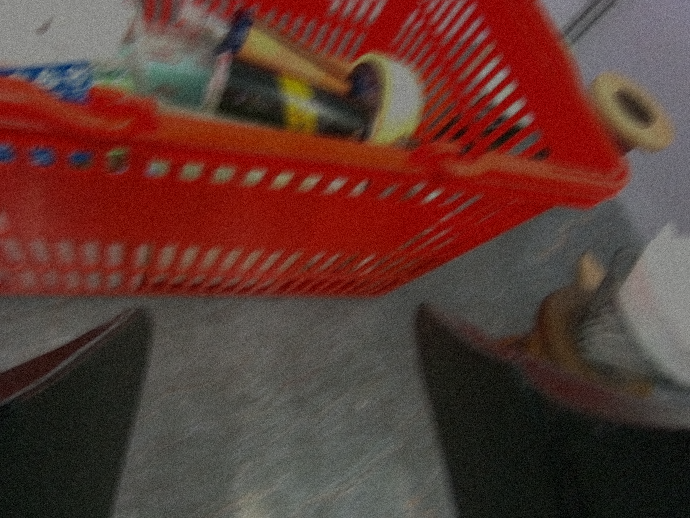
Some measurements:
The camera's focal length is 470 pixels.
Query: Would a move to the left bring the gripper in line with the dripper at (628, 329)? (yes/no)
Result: no
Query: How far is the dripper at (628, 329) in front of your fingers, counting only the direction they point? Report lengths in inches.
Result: ~2.6 inches
